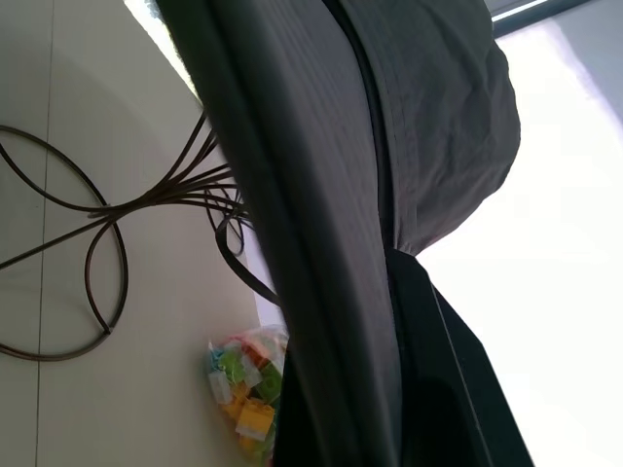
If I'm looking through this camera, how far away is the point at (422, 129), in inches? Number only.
4.7

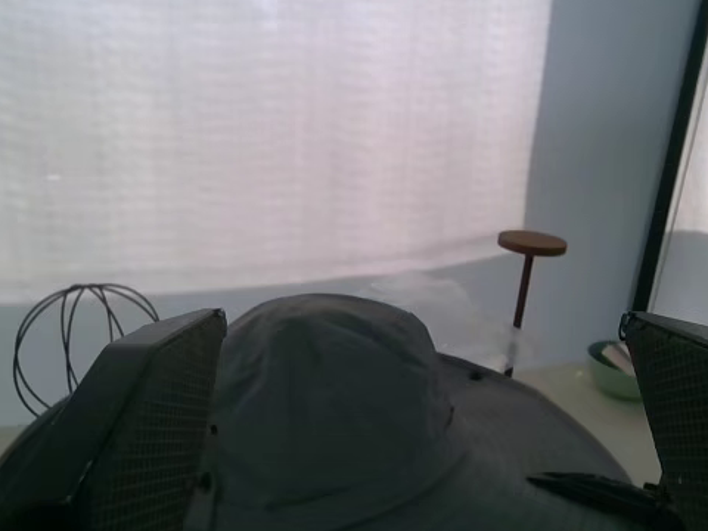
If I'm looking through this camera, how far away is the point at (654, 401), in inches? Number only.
3.6

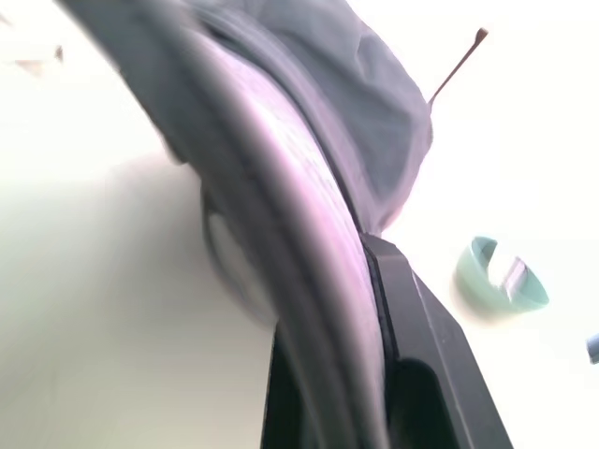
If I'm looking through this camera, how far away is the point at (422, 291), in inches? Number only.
2.8

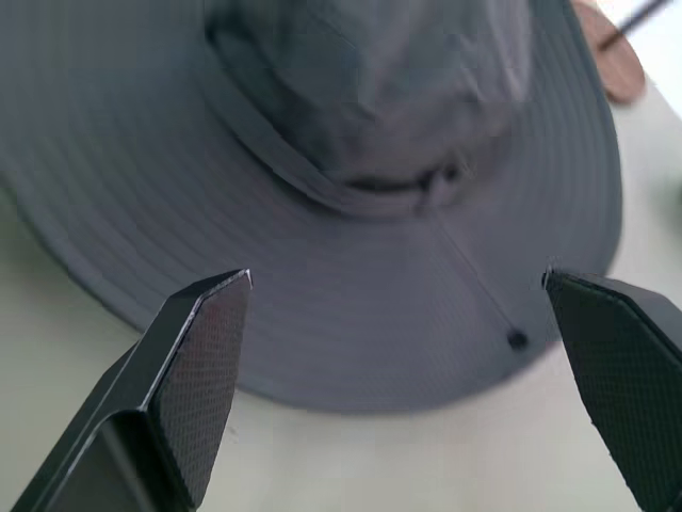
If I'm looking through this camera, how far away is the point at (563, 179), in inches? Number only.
8.8

